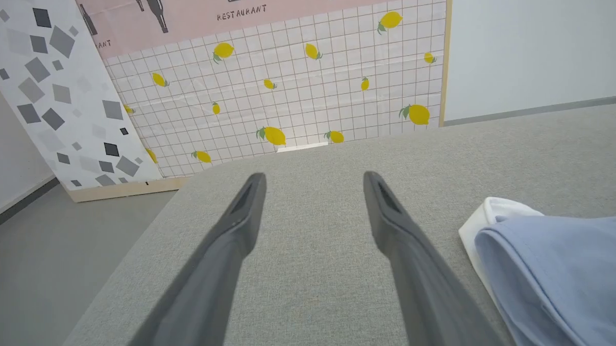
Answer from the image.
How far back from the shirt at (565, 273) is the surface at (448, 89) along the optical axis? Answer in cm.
93
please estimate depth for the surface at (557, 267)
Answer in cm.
18
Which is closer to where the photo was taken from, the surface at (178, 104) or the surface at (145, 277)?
surface at (145, 277)
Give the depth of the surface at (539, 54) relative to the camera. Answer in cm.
101
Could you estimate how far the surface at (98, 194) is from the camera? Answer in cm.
125
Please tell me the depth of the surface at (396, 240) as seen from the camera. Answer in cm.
8
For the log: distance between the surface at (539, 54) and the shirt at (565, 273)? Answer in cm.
130
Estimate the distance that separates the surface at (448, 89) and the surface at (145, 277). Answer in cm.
126
